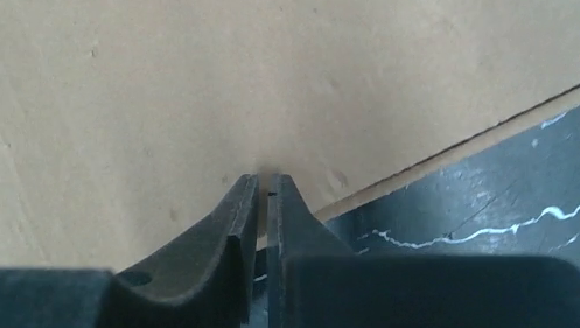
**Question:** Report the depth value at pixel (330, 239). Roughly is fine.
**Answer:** Roughly 0.09 metres from the viewpoint.

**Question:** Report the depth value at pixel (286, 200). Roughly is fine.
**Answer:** Roughly 0.12 metres from the viewpoint.

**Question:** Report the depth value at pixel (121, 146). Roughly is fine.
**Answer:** Roughly 0.17 metres from the viewpoint.

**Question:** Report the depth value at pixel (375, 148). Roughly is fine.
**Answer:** Roughly 0.16 metres from the viewpoint.

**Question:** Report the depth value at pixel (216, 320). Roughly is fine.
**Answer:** Roughly 0.07 metres from the viewpoint.

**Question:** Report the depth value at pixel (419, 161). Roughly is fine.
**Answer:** Roughly 0.16 metres from the viewpoint.

